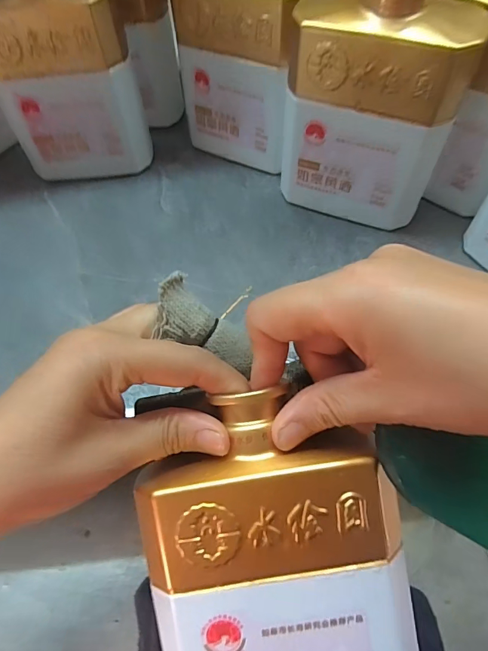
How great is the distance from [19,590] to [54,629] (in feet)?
0.14

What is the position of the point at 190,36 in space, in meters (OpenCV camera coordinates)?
(-0.042, -0.218, 0.329)

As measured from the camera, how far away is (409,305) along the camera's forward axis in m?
0.13

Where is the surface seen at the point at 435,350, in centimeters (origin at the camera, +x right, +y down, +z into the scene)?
(6.0, 0.8, 13.0)

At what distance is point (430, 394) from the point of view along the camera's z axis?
13.5 centimetres

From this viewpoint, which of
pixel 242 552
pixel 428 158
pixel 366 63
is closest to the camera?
pixel 242 552

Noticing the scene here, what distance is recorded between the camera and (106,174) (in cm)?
39.2

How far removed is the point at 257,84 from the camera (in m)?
0.33

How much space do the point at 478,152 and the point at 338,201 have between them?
102 millimetres

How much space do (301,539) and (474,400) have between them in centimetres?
8.7

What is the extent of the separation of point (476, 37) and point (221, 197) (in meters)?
0.20

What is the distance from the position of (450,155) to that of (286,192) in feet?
0.42

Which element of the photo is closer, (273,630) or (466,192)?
(273,630)

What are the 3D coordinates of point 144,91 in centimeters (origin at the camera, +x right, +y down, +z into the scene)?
(-9.4, -21.8, 39.9)

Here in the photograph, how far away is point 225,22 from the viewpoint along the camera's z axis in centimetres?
30.5

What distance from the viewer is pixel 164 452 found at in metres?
0.17

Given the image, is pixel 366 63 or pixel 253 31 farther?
pixel 253 31

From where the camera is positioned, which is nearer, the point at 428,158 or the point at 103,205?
the point at 428,158

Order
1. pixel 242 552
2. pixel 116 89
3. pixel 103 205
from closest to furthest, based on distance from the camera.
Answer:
1. pixel 242 552
2. pixel 116 89
3. pixel 103 205

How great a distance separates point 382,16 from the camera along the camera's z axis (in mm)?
250

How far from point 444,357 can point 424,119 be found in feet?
0.66

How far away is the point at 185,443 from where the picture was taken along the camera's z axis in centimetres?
17.5

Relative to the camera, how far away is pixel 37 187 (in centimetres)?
39.2
